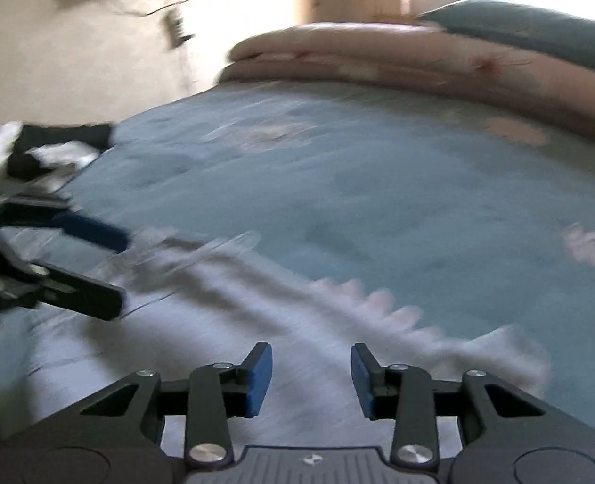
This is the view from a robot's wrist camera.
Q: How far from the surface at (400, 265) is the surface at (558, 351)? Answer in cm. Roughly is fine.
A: roughly 15 centimeters
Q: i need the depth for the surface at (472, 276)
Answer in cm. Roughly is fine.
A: roughly 27 centimeters
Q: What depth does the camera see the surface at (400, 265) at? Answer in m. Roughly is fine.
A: roughly 0.30 meters
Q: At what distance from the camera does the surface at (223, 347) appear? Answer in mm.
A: roughly 197 millimeters
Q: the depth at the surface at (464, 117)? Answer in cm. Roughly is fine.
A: roughly 62 centimeters
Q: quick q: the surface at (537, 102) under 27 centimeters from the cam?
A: no
